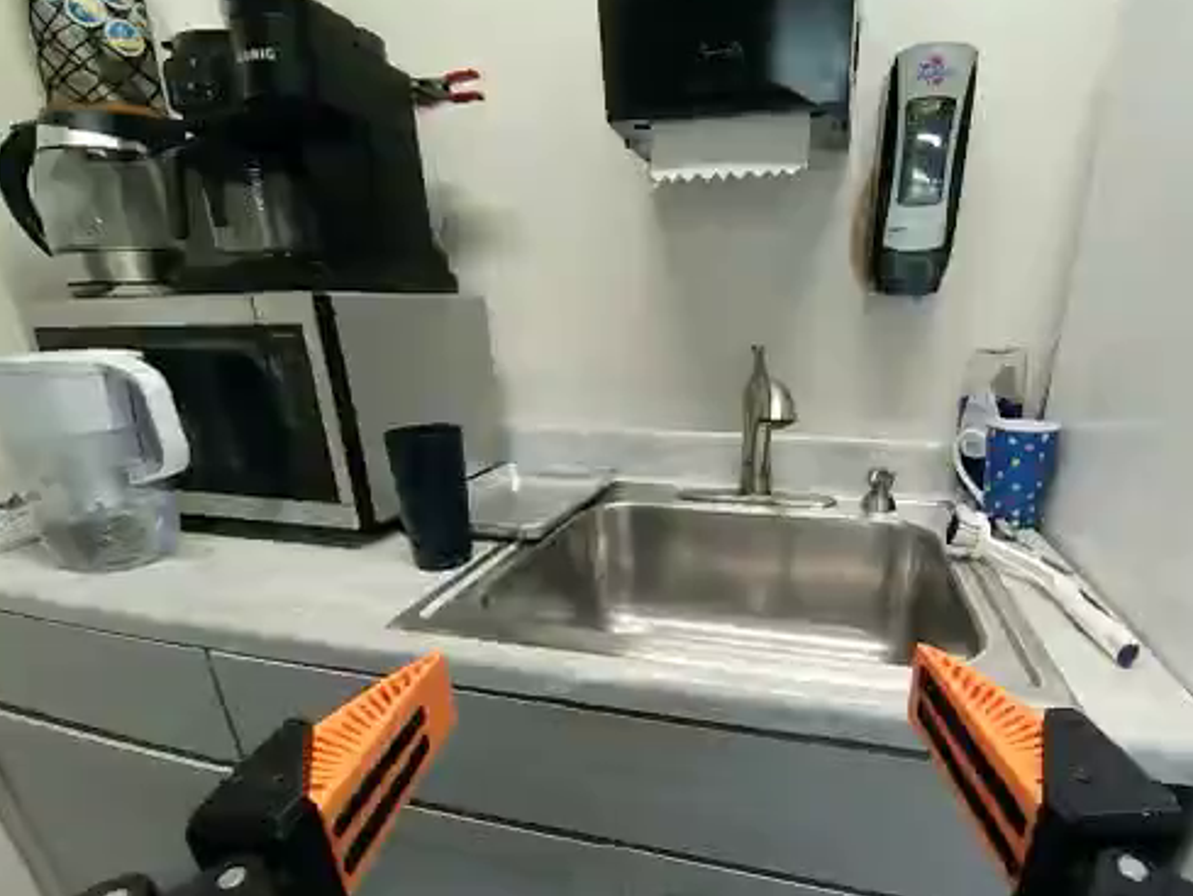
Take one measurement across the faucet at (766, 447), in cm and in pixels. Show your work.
Actual size ~ 19.1 cm
Opposite edges: (764, 499), (771, 377)
Size in pixels = sqrt((771 - 764)**2 + (499 - 377)**2) = 122 px
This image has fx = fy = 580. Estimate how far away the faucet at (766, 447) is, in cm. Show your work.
Depth = focal length * actual size / size in pixels = 580 * 19.1 / 122 = 90.8 cm
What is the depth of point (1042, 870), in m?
0.115
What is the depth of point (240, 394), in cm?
74.8
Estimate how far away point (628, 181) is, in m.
0.940
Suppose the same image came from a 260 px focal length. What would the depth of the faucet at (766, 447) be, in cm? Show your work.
Depth = focal length * actual size / size in pixels = 260 * 19.1 / 122 = 40.7 cm
